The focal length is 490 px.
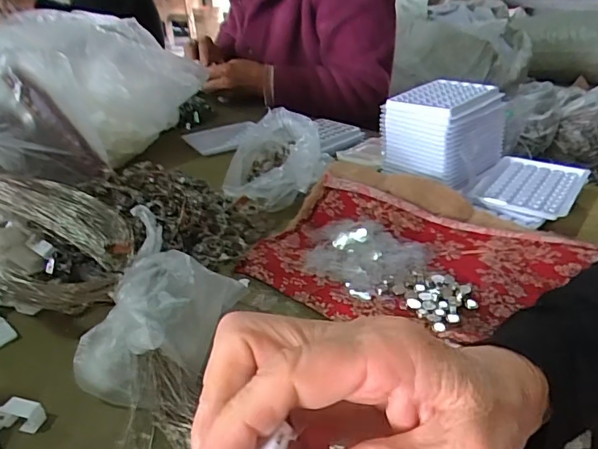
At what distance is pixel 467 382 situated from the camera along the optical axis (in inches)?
6.58

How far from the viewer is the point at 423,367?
162 millimetres

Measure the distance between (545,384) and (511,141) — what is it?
0.481 m

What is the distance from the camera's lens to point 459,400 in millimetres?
165

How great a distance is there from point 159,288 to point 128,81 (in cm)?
42.7

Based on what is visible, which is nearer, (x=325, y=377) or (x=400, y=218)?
(x=325, y=377)

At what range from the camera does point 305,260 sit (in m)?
0.465

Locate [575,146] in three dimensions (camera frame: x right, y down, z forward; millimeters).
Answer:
(857, -243, 1513)

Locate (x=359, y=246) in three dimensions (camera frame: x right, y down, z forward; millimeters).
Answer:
(58, 21, 467)

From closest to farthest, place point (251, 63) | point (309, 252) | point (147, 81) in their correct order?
point (309, 252)
point (147, 81)
point (251, 63)

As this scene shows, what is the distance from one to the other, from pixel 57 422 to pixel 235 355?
0.222 m

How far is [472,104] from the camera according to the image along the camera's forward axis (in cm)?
54.8

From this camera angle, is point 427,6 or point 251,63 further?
point 427,6

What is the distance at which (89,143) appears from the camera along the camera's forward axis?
0.512 m

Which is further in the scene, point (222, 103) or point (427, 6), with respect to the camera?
point (427, 6)

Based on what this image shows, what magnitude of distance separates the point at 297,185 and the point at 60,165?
0.789 feet

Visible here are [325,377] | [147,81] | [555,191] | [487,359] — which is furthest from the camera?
[147,81]

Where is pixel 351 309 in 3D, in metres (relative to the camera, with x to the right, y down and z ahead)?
(0.042, 0.069, 0.397)

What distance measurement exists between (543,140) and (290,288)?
139.5cm

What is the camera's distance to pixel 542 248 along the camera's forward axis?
45.5 centimetres

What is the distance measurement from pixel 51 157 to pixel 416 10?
2.018m

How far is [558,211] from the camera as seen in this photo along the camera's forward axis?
0.503 metres

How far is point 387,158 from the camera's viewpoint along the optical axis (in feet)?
1.972
